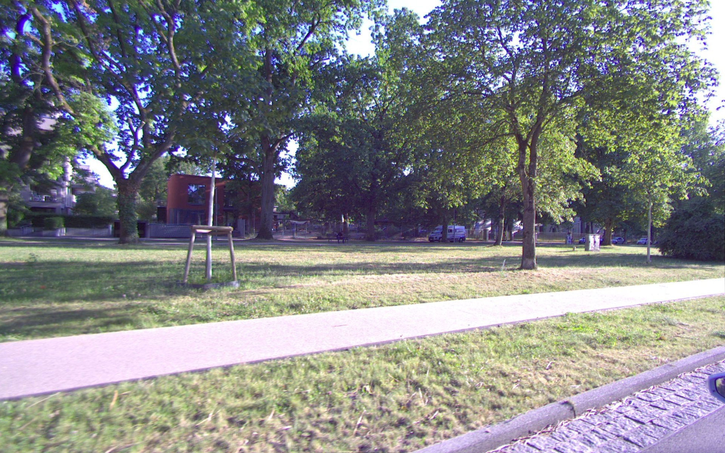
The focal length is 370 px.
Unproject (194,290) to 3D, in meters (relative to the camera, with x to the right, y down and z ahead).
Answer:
(-2.94, 1.08, 6.52)

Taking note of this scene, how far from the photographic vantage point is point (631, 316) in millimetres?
6384

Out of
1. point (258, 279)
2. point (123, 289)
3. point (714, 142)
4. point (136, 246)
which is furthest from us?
point (714, 142)

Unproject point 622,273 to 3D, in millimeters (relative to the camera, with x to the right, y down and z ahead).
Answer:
(8627, 1490, 12266)

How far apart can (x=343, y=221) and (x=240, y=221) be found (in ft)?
46.5

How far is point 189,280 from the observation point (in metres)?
7.02

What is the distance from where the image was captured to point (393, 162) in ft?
98.2

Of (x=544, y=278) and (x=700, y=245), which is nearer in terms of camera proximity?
(x=544, y=278)

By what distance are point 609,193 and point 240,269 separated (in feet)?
143

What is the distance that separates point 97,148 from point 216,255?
33.1 feet

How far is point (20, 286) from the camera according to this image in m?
6.42

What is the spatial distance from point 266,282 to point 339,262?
4379 millimetres

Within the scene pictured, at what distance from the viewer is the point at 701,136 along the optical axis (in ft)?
196

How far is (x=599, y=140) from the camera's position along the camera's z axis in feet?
41.0

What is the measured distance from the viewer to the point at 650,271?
1317 cm

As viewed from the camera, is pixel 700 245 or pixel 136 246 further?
pixel 700 245

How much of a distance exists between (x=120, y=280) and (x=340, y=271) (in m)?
4.80

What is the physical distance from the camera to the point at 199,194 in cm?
5431

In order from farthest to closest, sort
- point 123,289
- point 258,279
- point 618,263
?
point 618,263 > point 258,279 > point 123,289

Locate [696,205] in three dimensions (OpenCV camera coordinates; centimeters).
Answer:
(2013, -121, 2223)

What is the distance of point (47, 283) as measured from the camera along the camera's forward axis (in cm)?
681

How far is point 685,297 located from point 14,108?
34.0 meters

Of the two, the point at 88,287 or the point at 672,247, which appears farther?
the point at 672,247
